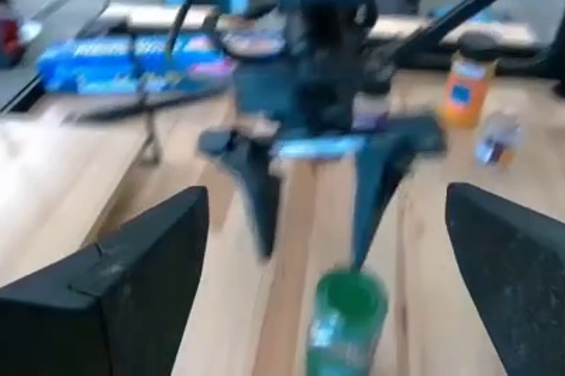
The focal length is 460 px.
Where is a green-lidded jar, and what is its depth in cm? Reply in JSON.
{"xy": [351, 296], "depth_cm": 27.3}
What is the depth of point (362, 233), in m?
0.293
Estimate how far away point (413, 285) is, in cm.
39.6
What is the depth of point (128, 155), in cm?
47.2
